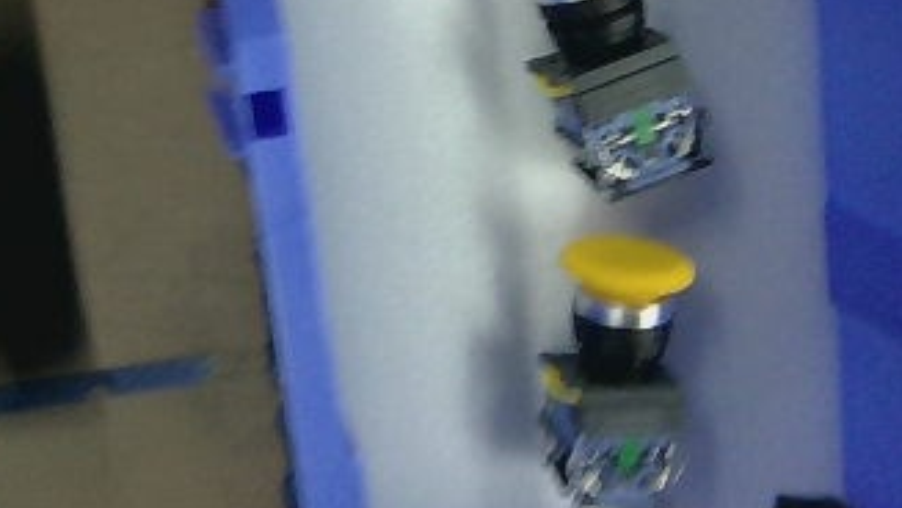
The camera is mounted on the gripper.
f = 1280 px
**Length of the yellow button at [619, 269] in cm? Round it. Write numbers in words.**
Four centimetres.

